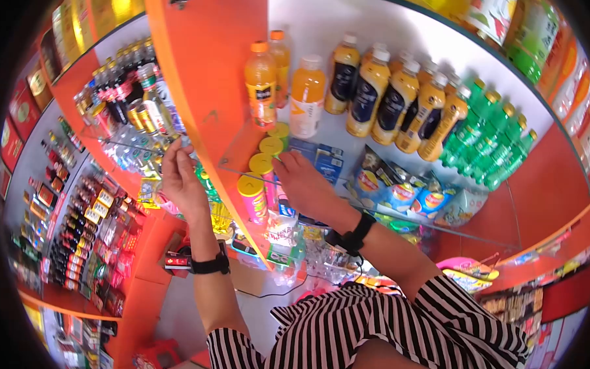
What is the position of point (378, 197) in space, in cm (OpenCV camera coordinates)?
(27.8, 4.4, 62.8)

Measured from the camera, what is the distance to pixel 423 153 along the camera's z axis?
42.7 centimetres

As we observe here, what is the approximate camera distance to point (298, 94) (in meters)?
0.36

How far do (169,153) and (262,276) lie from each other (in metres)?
1.73

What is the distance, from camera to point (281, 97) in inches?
18.36

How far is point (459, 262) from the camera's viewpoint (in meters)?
0.48

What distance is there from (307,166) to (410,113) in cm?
26.0

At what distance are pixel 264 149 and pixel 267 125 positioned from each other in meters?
0.13

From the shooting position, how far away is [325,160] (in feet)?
2.13

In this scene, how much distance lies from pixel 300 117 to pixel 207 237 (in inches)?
11.22

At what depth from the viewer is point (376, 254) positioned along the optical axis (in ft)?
0.94

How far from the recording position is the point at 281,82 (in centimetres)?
44.4

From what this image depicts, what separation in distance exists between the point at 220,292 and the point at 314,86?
0.39m

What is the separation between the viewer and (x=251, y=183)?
20.24 inches

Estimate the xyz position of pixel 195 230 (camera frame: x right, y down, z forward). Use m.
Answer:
(-0.153, 0.069, 0.275)

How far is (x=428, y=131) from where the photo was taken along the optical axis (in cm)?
38.1

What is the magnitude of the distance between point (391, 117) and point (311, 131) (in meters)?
0.18

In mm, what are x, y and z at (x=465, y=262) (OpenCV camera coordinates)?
(577, 268, 460)
